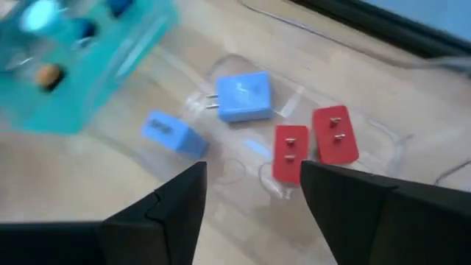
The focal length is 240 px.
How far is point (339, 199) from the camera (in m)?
0.075
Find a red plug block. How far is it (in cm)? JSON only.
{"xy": [291, 135], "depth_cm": 19.5}
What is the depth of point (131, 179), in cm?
28.9
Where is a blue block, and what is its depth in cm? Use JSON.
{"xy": [165, 129], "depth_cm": 22.7}
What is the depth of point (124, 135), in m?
0.310
